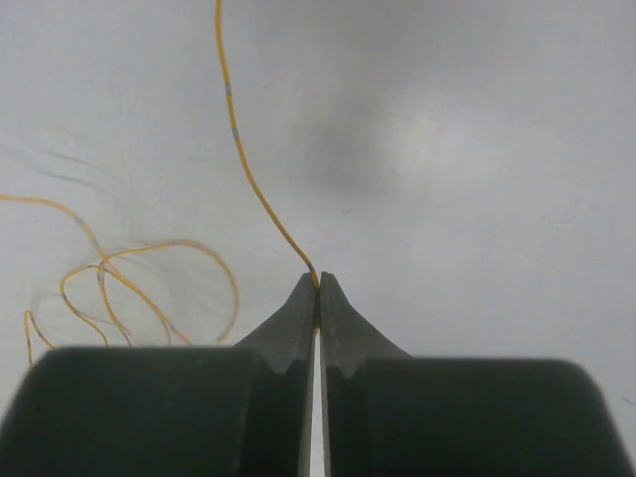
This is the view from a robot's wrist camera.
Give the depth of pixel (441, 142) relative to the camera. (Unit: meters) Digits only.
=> 0.209
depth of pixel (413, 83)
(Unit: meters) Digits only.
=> 0.200
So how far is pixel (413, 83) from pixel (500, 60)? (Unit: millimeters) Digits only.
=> 44
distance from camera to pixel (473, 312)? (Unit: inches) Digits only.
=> 9.4
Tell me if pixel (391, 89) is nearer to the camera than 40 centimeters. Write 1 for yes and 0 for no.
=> 1
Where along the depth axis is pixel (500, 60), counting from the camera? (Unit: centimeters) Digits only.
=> 19.5
